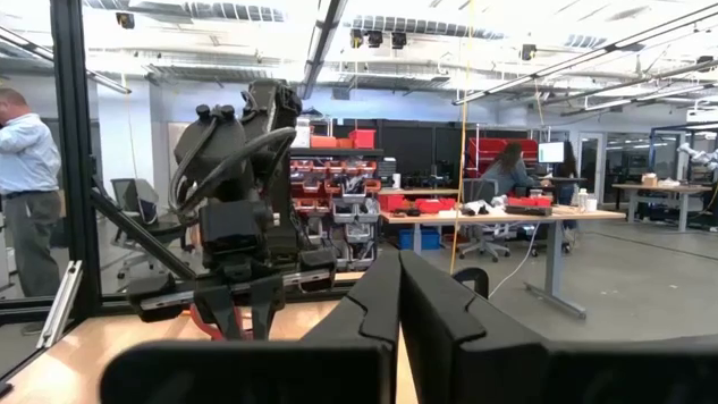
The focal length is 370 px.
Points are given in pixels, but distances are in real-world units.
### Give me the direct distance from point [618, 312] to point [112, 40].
roughly 5.35 m

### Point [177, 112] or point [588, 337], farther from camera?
point [177, 112]

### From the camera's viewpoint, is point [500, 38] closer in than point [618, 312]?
no

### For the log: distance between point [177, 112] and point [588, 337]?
roughly 5.04 m

